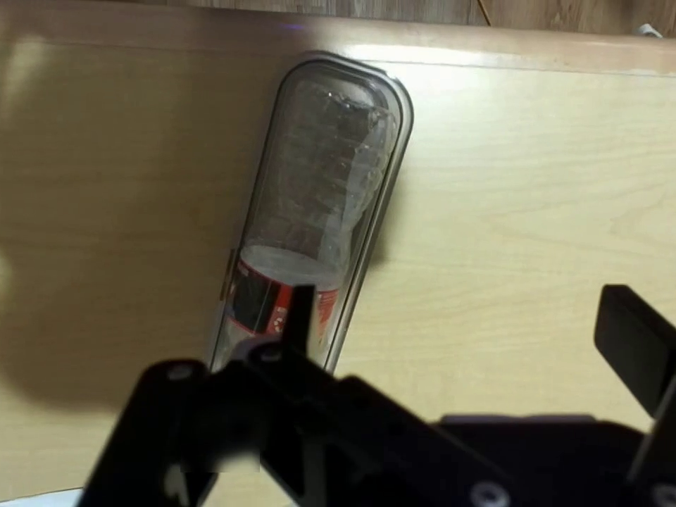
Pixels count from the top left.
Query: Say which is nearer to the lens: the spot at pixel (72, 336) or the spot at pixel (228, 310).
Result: The spot at pixel (228, 310).
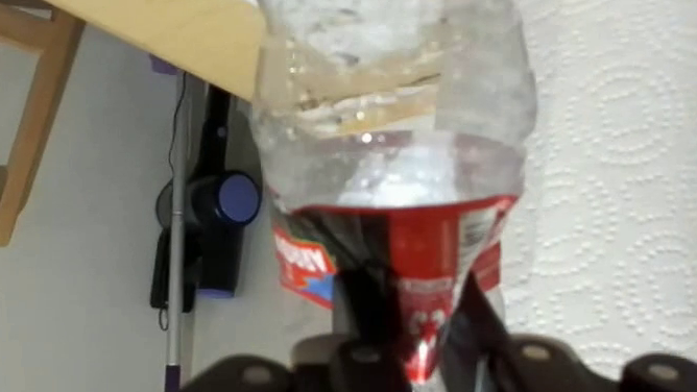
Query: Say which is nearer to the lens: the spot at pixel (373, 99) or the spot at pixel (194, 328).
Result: The spot at pixel (373, 99).
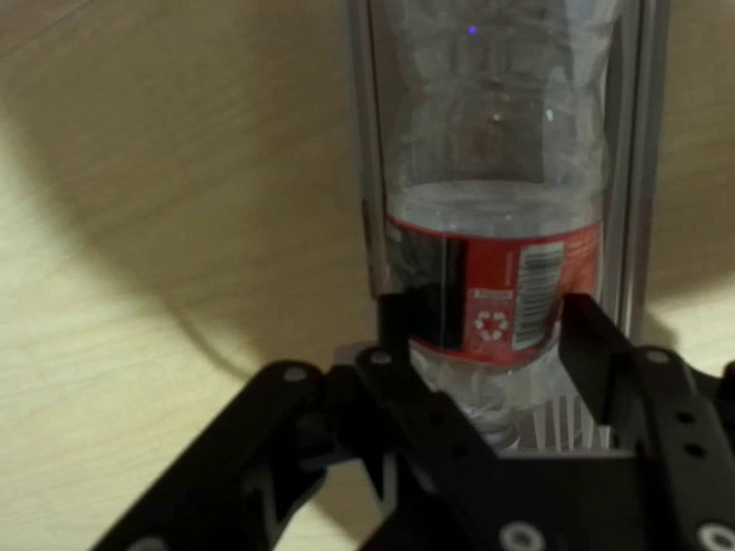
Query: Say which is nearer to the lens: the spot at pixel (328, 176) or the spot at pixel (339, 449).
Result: The spot at pixel (339, 449).
